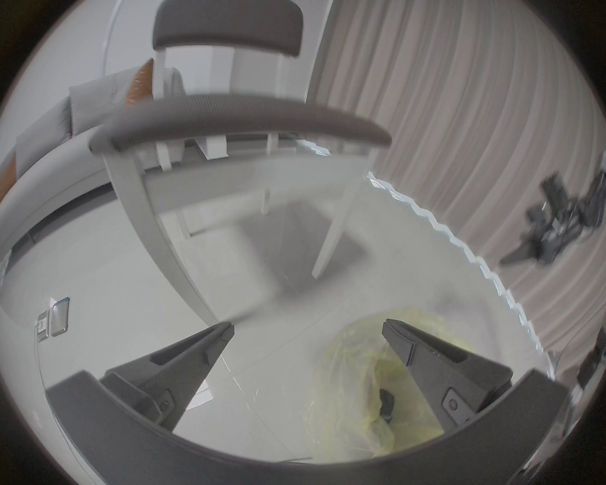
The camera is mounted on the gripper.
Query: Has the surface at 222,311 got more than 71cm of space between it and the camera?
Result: no
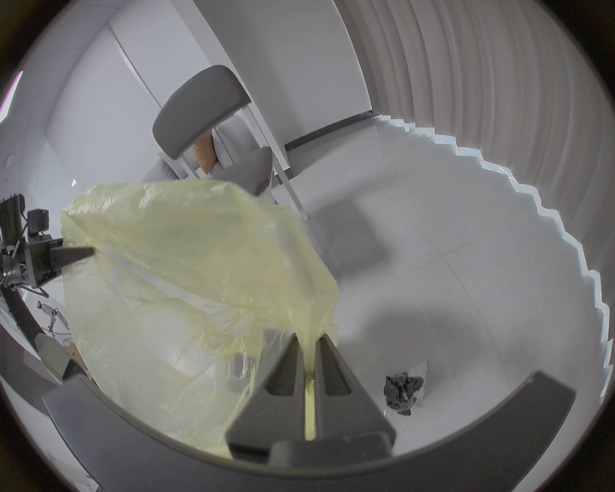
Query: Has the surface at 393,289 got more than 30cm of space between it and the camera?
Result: yes
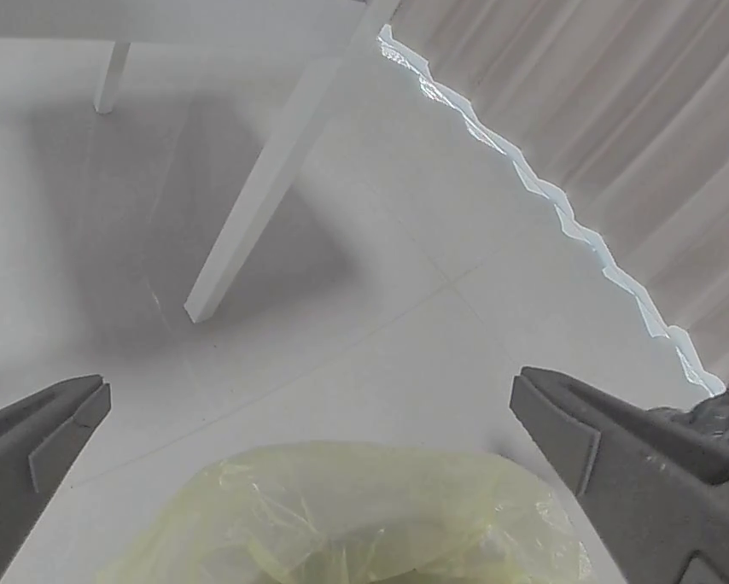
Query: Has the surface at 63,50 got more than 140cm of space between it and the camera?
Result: no
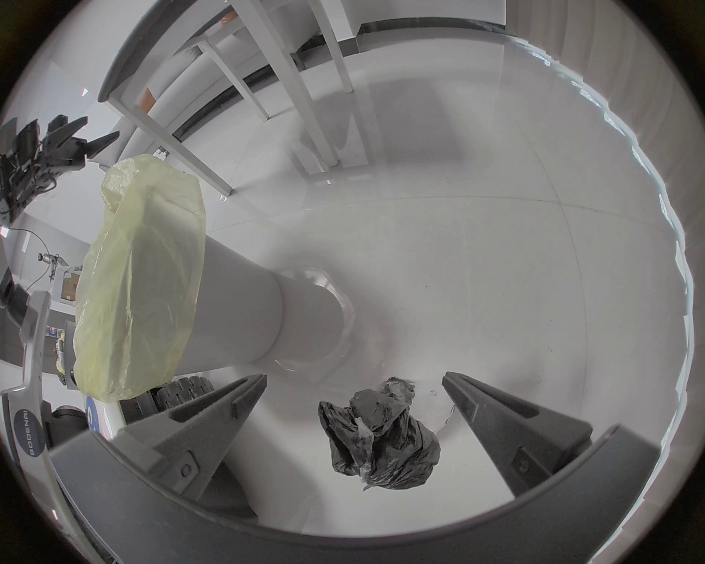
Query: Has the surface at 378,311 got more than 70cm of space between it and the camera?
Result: no
